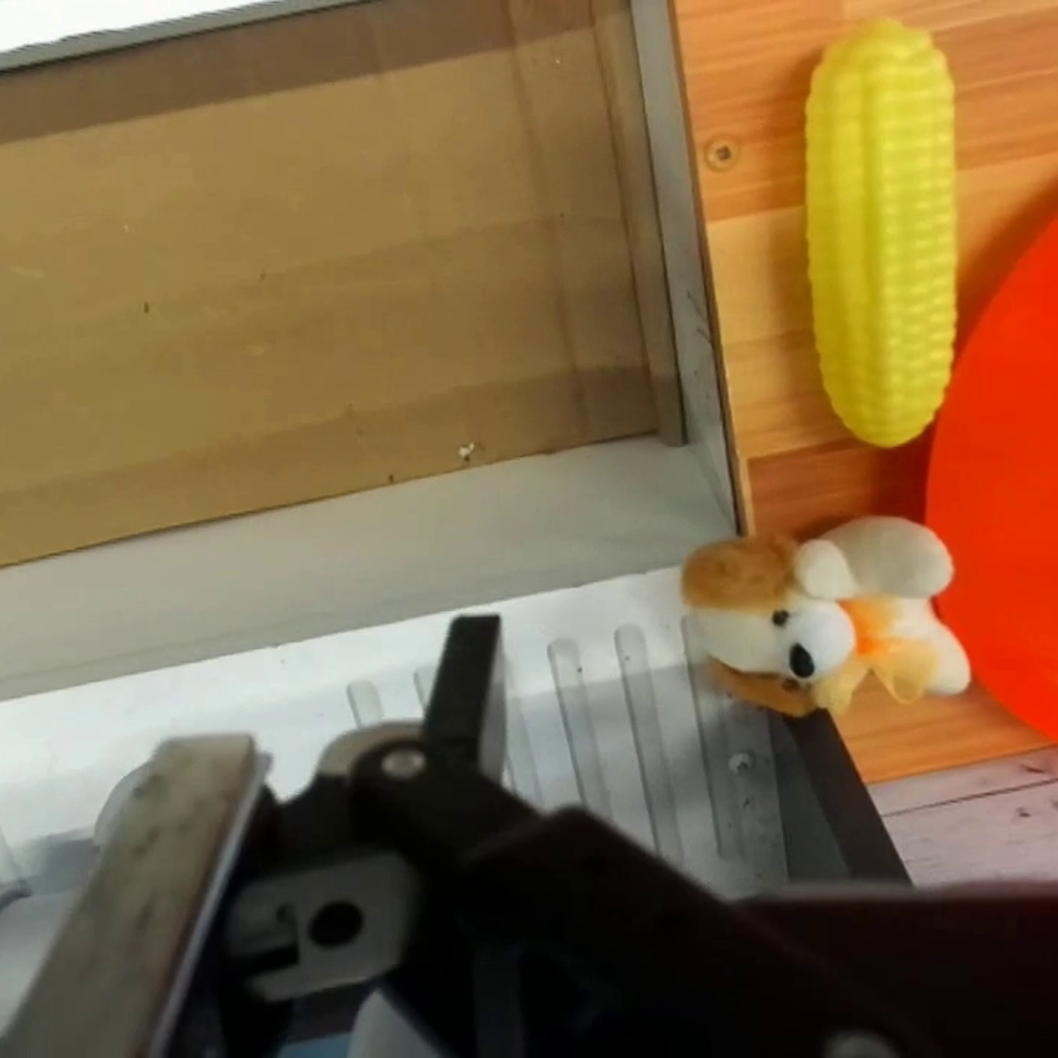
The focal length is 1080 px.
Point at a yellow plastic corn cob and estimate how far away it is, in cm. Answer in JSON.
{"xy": [882, 122], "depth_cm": 21.5}
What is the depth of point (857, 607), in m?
0.249
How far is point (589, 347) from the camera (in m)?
0.359
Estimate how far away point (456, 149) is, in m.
0.328
